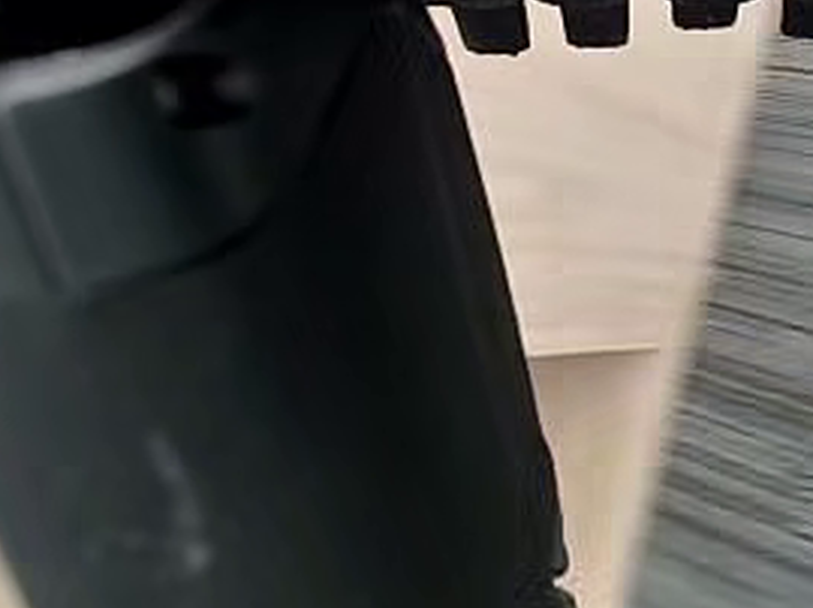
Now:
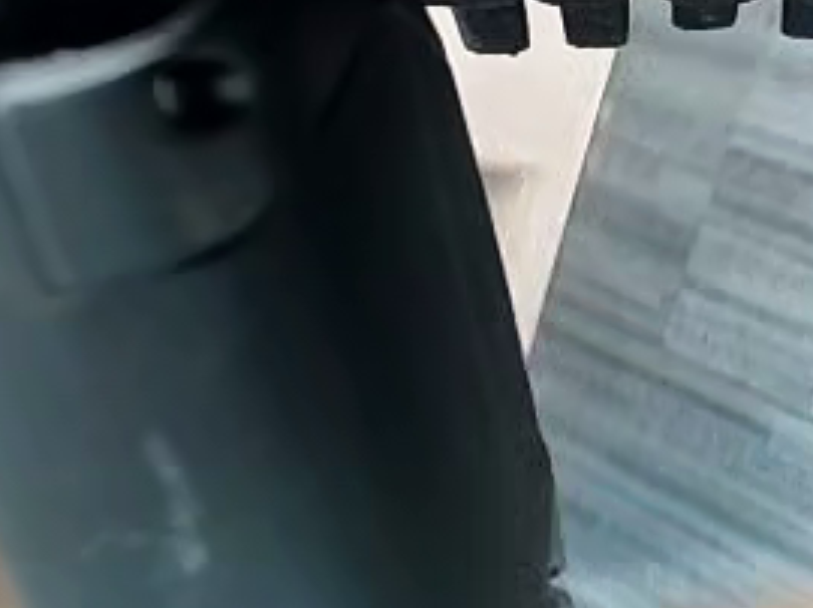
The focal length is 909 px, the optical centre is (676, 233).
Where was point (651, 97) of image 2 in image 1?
[763, 260]
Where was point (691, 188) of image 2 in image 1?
out of view
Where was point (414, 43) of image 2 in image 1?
on the gripper
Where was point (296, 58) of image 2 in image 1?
on the gripper
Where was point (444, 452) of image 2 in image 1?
on the gripper
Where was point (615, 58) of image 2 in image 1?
[719, 209]
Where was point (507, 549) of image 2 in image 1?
on the gripper
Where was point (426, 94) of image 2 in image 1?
on the gripper
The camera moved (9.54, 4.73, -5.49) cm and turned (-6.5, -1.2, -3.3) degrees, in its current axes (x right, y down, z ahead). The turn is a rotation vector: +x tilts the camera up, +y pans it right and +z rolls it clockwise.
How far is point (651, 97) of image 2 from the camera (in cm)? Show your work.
Same point in image 1: (763, 260)
Lens distortion: small
Corrected for the turn = (763, 260) rotated by (6.5, 1.2, 3.3) degrees = (784, 162)
Parallax in x = 784 - 651 = 133 px
Pixels from centre = 784 - 676 = 108 px
Depth = (focal length * move right - pixels from centre * move ahead) / parallax = (909 * 9.54 - 108 * (-5.49)) / 133 = (8671.86 - (-592.92)) / 133 = 9264.78 / 133 = 69.7 cm
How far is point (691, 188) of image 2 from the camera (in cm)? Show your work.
Same point in image 1: out of view, so can't triangulate
Estimated depth: about 67.9 cm
